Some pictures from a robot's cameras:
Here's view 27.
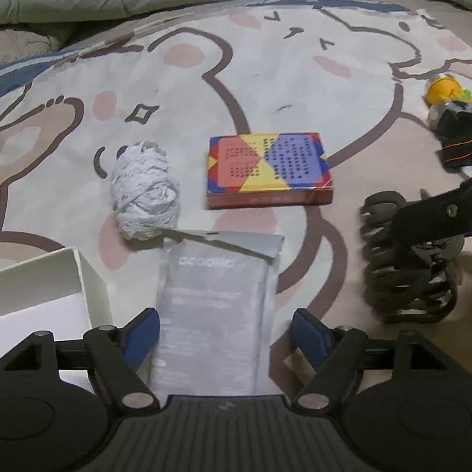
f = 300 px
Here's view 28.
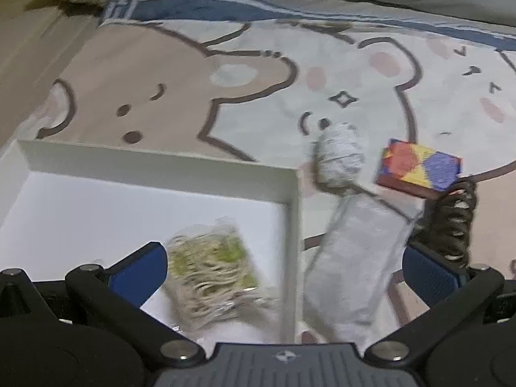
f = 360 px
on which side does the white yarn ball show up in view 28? right
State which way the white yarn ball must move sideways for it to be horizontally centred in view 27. right
